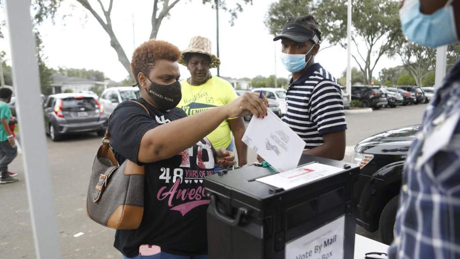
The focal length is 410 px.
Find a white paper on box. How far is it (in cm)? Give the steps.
Position in the image: (300, 176)
Endpoints: (256, 179), (343, 169)
Apparent span = sqrt((343 - 256)^2 + (179 - 169)^2) = 88 px
Actual span: about 25.2 cm
Depth = focal length * actual span / apparent span = 410 * 25.2 / 88 = 117.4 cm
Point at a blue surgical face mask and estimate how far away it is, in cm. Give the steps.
Position in the image: (295, 61)
Endpoints: (283, 64), (312, 56)
Apparent span = sqrt((312 - 283)^2 + (64 - 56)^2) = 30 px
Actual span: about 14.7 cm
Depth = focal length * actual span / apparent span = 410 * 14.7 / 30 = 200.9 cm
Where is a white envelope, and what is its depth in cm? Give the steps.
Position in the image: (274, 142)
Endpoints: (250, 121), (298, 161)
Apparent span = sqrt((298 - 250)^2 + (161 - 121)^2) = 62 px
Actual span: about 18.5 cm
Depth = focal length * actual span / apparent span = 410 * 18.5 / 62 = 122.3 cm
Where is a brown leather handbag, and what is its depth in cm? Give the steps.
Position in the image: (115, 189)
Endpoints: (117, 229), (132, 101)
Apparent span = sqrt((132 - 117)^2 + (229 - 101)^2) = 129 px
Actual span: about 42.9 cm
Depth = focal length * actual span / apparent span = 410 * 42.9 / 129 = 136.3 cm
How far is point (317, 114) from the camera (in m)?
1.780
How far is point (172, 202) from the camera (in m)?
1.413
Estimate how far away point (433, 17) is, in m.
0.874
